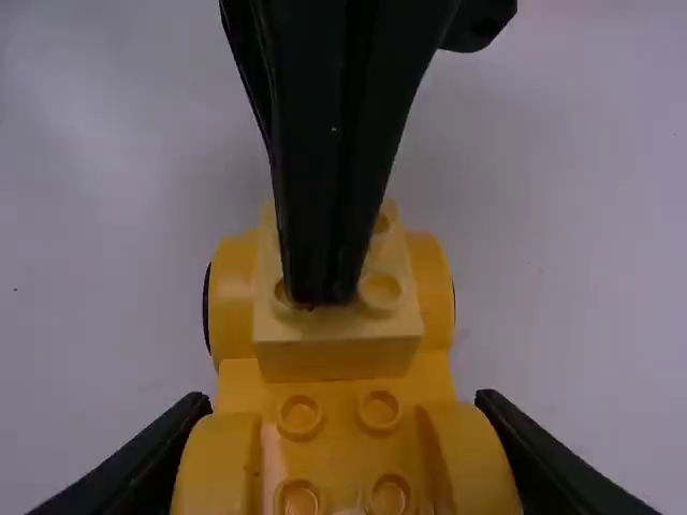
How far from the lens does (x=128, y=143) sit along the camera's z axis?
0.586 ft

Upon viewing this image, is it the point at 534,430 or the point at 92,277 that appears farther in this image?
the point at 92,277

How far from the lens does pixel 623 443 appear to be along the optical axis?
106 millimetres

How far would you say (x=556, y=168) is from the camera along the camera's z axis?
18.0 centimetres

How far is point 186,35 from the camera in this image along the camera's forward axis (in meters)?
0.250

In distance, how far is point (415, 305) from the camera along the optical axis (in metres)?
0.078

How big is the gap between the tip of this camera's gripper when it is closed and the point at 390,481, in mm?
24

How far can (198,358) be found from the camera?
116 mm

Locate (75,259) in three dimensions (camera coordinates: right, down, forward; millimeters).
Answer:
(-88, -1, 137)

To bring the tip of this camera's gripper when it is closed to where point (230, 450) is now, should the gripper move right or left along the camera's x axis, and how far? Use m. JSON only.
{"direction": "left", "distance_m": 0.019}

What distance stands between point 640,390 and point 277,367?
10.3 cm

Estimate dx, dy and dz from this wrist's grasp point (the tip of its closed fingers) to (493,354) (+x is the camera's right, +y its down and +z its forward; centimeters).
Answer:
(4.2, -0.8, 2.6)

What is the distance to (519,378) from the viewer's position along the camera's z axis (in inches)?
4.60

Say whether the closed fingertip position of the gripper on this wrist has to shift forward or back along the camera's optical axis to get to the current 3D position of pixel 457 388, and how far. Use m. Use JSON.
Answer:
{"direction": "forward", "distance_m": 0.019}

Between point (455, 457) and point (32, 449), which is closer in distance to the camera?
point (455, 457)

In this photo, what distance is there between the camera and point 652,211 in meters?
0.165

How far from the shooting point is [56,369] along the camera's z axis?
4.42 inches

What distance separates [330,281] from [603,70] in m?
0.262

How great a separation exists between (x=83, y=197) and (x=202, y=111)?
0.070 meters

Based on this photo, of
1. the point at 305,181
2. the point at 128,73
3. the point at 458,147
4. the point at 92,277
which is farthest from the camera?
the point at 128,73

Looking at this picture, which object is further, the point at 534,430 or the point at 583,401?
the point at 583,401

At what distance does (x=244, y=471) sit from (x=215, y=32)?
0.265 metres

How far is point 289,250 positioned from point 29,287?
0.359 feet

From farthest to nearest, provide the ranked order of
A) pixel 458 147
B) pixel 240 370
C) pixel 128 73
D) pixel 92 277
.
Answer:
1. pixel 128 73
2. pixel 458 147
3. pixel 92 277
4. pixel 240 370

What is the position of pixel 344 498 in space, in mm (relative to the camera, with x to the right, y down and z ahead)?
(0, 39, 70)

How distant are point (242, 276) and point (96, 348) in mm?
61

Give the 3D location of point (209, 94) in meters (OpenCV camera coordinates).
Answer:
(-0.067, -0.083, 0.207)
